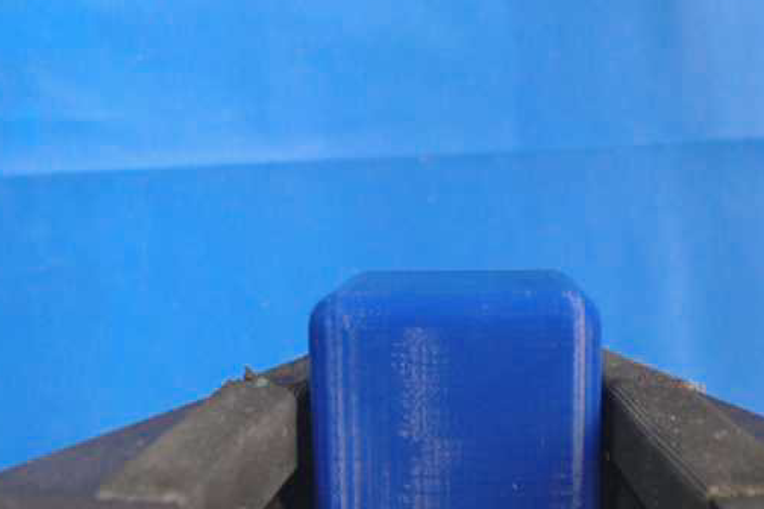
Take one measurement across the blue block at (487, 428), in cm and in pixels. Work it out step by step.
Real size ~ 3.8 cm
Edge pixels: (311, 428), (601, 428)
Apparent size = 601 - 311 = 290 px
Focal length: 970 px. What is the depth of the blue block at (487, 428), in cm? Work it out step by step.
Depth = focal length * real size / apparent size = 970 * 3.8 / 290 = 12.7 cm
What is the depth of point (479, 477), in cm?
12.5
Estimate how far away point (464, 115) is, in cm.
34.1
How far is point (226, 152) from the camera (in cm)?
34.2
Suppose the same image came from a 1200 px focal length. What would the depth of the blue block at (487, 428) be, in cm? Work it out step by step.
Depth = focal length * real size / apparent size = 1200 * 3.8 / 290 = 15.7 cm
